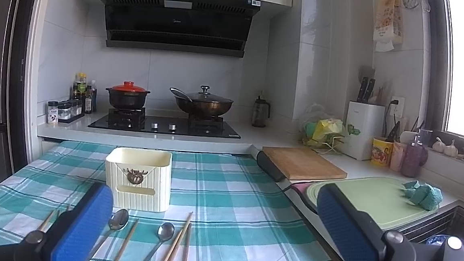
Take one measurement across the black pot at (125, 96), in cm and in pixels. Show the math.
Actual span ≈ 15.0 cm
Edge pixels: (126, 109), (128, 81)
Apparent span = √((128 − 126)² + (109 − 81)²) = 28 px
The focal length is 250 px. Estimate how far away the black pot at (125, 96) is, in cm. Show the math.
Depth = focal length × actual span / apparent span = 250 × 15.0 / 28 = 133.9 cm
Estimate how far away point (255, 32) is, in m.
1.621
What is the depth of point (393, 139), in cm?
85.3
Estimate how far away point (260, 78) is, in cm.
166.1
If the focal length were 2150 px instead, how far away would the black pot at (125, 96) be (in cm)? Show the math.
Depth = focal length × actual span / apparent span = 2150 × 15.0 / 28 = 1151.8 cm
